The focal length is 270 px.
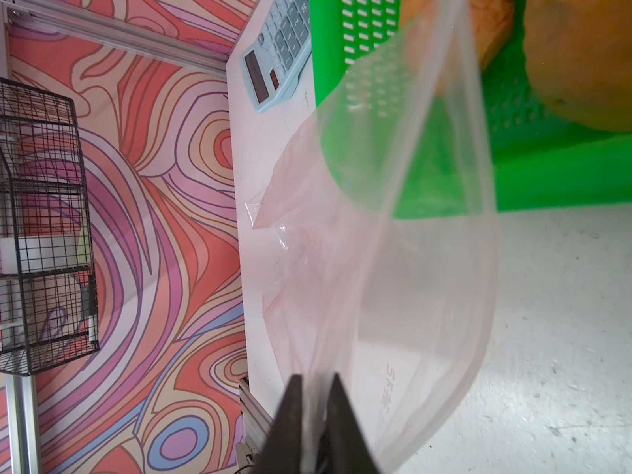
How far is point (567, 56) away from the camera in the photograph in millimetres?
102

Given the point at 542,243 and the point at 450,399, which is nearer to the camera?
the point at 542,243

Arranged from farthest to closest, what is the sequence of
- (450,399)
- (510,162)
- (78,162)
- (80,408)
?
1. (80,408)
2. (78,162)
3. (450,399)
4. (510,162)

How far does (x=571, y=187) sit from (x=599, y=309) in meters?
0.11

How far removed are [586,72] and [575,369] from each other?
0.487ft

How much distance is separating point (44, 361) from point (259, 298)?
361 mm

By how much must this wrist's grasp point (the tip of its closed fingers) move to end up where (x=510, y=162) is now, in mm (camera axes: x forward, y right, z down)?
(2, 72, -75)

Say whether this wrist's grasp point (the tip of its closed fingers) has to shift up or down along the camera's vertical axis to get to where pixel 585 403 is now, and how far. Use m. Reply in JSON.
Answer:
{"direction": "down", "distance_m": 0.038}

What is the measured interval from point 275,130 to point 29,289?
0.48 m

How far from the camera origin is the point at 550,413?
0.539 feet

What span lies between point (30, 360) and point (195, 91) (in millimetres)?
559

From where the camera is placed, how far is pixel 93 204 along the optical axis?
0.51 m

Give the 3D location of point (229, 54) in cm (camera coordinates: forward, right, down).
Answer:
(63.2, -20.9, -41.0)

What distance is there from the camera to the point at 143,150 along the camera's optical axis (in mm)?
561

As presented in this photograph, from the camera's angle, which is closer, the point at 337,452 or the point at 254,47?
the point at 337,452

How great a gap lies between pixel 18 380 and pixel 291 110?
1.959 ft

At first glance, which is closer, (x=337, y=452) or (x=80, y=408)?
(x=337, y=452)

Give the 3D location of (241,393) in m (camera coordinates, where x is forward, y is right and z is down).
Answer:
(0.638, -0.179, 0.352)

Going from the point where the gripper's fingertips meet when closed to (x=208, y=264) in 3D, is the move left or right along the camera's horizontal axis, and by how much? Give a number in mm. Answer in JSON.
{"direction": "left", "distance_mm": 254}

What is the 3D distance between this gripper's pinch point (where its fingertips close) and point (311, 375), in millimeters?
5

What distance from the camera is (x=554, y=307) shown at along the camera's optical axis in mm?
160

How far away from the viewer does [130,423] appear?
0.53m

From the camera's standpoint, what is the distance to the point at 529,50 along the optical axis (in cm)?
11.7

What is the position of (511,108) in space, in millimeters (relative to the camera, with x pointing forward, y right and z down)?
(166, 122, -75)

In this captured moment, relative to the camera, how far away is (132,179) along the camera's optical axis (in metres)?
0.55

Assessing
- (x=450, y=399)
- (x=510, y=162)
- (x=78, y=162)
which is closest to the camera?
(x=510, y=162)

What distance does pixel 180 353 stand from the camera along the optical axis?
0.59 m
